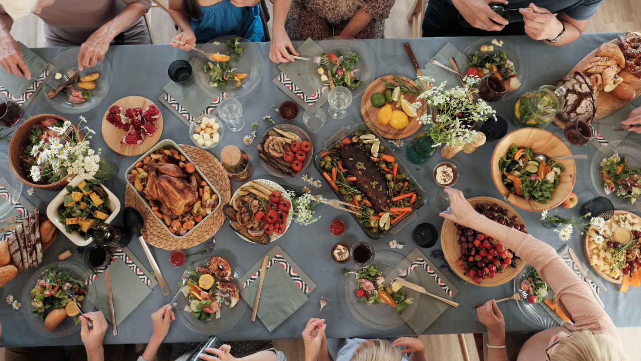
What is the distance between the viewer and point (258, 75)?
2385 mm

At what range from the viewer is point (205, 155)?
2182 millimetres

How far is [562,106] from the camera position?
7.23ft

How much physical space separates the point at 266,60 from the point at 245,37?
647 millimetres

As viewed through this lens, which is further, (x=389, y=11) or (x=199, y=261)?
(x=389, y=11)

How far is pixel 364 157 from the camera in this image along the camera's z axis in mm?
2173

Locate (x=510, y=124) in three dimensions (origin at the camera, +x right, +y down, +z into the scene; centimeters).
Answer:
(110, -32, 236)

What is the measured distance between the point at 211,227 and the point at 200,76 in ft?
3.02

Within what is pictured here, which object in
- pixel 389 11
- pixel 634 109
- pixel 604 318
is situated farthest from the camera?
pixel 389 11

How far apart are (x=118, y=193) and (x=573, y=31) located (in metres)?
2.81

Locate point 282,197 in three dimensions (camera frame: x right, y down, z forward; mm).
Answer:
(-202, 88, 2094)

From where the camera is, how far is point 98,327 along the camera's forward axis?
2.01 metres

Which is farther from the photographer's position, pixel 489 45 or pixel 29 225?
pixel 489 45

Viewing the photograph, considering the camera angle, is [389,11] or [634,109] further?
[389,11]

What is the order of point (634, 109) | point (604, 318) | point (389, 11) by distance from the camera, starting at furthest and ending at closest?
point (389, 11) → point (634, 109) → point (604, 318)

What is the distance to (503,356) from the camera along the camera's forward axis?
7.25 ft

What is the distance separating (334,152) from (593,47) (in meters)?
1.73

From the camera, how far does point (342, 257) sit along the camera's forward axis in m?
2.15

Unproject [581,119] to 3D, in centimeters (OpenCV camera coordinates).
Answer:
(144, -34, 226)

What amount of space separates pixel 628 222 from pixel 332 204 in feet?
5.33

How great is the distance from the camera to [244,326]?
82.5 inches

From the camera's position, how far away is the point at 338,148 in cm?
220

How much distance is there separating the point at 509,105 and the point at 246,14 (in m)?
1.84
